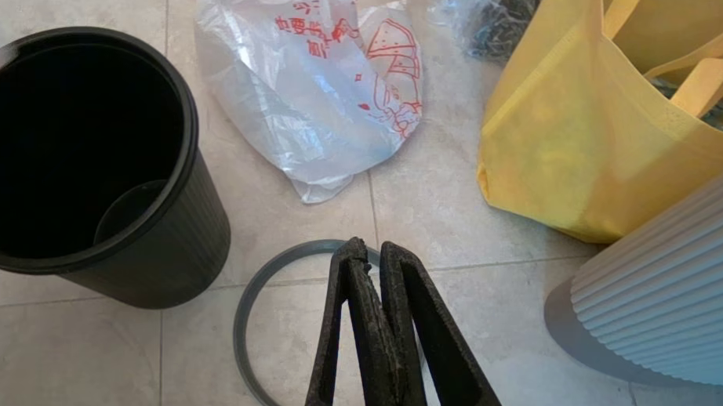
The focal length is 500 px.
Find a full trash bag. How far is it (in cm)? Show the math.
Position in the image: (321, 94)
Edge pixels: (215, 98), (423, 98)
Apparent size = 423 - 215 = 208 px
Actual size ≈ 27.8 cm
Depth = focal length * actual size / apparent size = 500 * 27.8 / 208 = 66.8 cm
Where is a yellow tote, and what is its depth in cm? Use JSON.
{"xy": [588, 143], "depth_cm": 52.3}
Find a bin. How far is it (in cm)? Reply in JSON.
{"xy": [70, 162], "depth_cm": 59.6}
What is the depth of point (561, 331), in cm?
61.4
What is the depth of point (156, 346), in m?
0.645
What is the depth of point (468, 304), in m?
0.655
